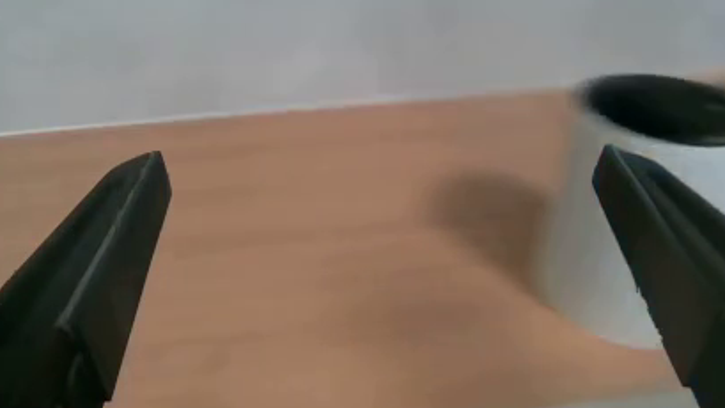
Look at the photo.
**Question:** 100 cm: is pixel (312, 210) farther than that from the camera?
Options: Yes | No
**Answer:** No

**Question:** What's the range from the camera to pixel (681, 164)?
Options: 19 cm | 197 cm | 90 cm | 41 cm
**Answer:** 41 cm

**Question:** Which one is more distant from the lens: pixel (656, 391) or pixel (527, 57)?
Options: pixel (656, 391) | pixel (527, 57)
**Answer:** pixel (527, 57)

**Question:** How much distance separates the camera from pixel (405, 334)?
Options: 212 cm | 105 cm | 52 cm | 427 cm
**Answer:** 52 cm

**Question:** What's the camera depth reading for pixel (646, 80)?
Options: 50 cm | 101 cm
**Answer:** 50 cm

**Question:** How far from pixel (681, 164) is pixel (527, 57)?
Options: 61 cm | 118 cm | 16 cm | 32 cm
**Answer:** 61 cm

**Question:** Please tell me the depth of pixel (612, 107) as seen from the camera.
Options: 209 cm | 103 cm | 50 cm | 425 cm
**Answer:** 50 cm

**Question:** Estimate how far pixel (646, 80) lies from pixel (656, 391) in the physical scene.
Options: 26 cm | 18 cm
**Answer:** 26 cm

